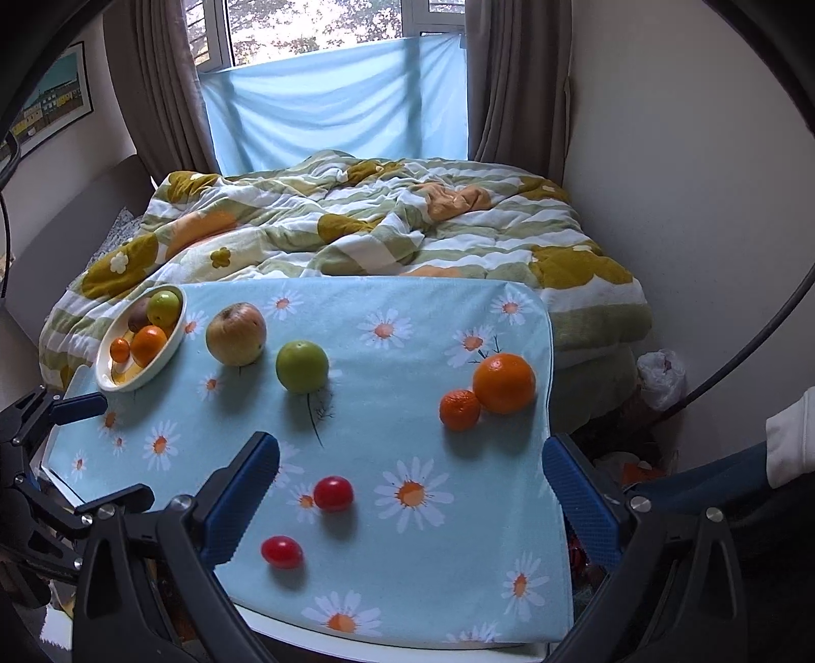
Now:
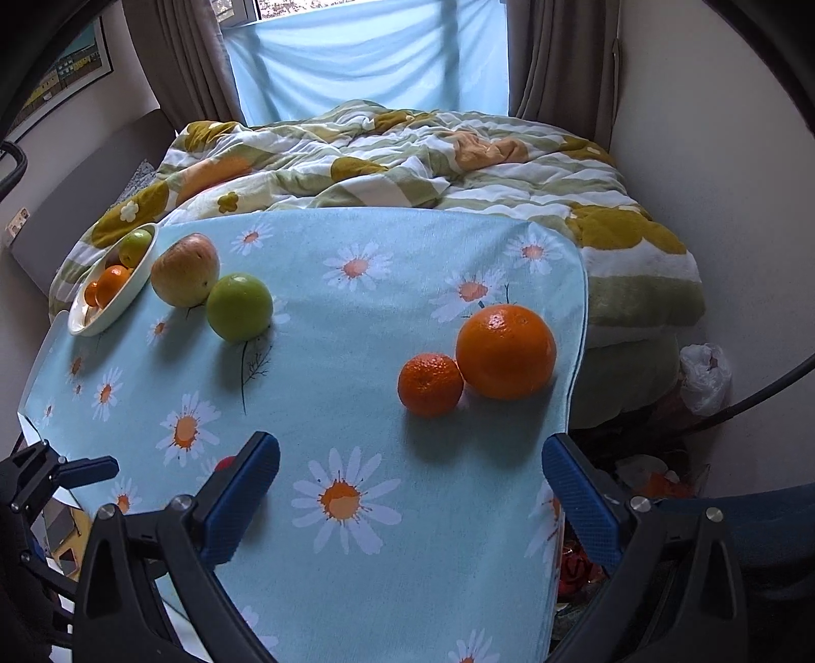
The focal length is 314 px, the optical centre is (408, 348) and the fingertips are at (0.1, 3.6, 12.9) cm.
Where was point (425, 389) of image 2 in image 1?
[460, 412]
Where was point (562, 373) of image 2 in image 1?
[540, 392]
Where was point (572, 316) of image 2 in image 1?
[544, 354]
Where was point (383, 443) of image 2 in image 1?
[433, 452]
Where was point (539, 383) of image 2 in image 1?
[527, 401]
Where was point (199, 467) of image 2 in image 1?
[289, 494]
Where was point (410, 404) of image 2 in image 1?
[451, 423]
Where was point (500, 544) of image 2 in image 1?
[520, 503]
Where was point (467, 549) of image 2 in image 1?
[500, 509]
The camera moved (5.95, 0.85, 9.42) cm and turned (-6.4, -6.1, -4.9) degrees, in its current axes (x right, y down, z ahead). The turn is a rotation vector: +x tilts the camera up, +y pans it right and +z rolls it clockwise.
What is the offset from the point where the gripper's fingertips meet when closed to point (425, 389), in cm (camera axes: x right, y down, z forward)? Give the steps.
In image 1: (460, 412)
Lens distortion: small
Corrected for the turn = (460, 412) rotated by (6.4, 6.1, 4.9) degrees = (490, 383)
Parallax in x = 490 - 425 = 65 px
Pixels from centre = 490 - 408 = 82 px
Depth = (focal length * move right - pixels from centre * move ahead) / parallax = (314 * 5.95 - 82 * 9.42) / 65 = (1868.3 - 772.44) / 65 = 1095.86 / 65 = 16.9 cm
Right of the camera = (x - centre x) * depth / focal length = (425 - 408) * 16.9 / 314 = 0.9 cm
Down from the camera = (y - centre y) * depth / focal length = (389 - 348) * 16.9 / 314 = 2.2 cm
Offset = (right, down, depth) - fingertips = (0.9, 2.2, 16.9) - (0.1, 3.6, 12.9) = (0.8, -1.4, 4.0) cm
Between the fingers? no
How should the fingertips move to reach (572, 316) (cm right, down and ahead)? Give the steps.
In image 1: (544, 354)
Lens distortion: too large to triangulate
Estimated depth ~ 18.8 cm
Right of the camera ~ 11.0 cm
Down from the camera ~ -2.1 cm
Offset = (right, down, depth) - fingertips = (11.0, -2.1, 18.8) - (0.1, 3.6, 12.9) = (10.9, -5.7, 5.9) cm
Between the fingers? no
